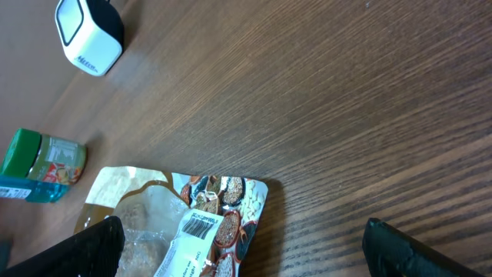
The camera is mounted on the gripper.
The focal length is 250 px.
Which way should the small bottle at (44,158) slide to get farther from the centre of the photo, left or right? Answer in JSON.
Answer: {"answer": "left"}
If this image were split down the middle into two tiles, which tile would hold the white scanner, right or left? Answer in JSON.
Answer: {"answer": "left"}
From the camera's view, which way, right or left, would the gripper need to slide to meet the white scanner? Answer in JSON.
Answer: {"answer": "left"}
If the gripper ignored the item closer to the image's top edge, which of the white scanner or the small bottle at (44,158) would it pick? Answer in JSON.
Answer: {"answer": "the small bottle"}
